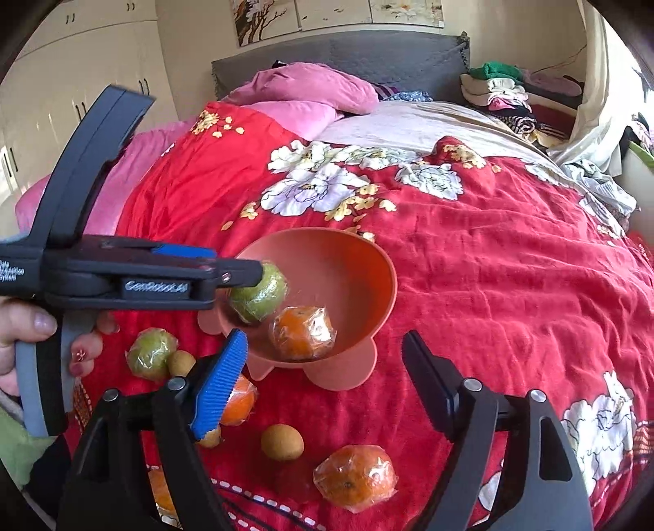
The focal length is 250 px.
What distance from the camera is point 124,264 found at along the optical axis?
0.240ft

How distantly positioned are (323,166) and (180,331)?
32.8 centimetres

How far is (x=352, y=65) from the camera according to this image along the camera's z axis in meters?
1.411

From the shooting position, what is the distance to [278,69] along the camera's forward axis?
0.702m

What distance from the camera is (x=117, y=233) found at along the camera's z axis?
290 mm

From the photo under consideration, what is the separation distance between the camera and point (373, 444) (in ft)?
0.388

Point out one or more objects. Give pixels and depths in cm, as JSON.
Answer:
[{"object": "wrapped orange", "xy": [303, 333], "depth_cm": 15.9}]

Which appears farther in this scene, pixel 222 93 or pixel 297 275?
pixel 222 93

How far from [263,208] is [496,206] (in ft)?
1.047

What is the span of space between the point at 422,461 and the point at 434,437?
1.6cm

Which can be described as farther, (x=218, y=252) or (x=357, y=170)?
(x=357, y=170)

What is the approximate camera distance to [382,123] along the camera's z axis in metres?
0.752

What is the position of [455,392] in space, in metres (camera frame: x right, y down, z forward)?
(0.043, 0.040, 0.066)

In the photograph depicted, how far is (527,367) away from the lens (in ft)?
0.391

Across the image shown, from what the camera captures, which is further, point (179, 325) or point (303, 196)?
point (303, 196)

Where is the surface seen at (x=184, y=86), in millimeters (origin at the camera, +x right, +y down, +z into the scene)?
(-1448, -1903, 1786)

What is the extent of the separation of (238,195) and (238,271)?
26.9 cm

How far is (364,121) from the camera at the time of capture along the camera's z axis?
79.2 cm
